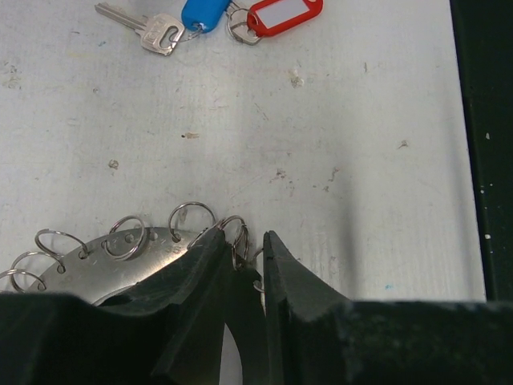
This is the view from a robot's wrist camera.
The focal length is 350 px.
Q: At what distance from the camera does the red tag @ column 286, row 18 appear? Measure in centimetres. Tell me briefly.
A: About 20.1cm from the camera.
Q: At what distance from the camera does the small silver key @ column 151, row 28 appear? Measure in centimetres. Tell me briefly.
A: About 19.7cm from the camera.
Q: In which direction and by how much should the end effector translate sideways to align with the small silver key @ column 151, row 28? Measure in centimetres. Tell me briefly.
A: Probably 5.5cm to the left.
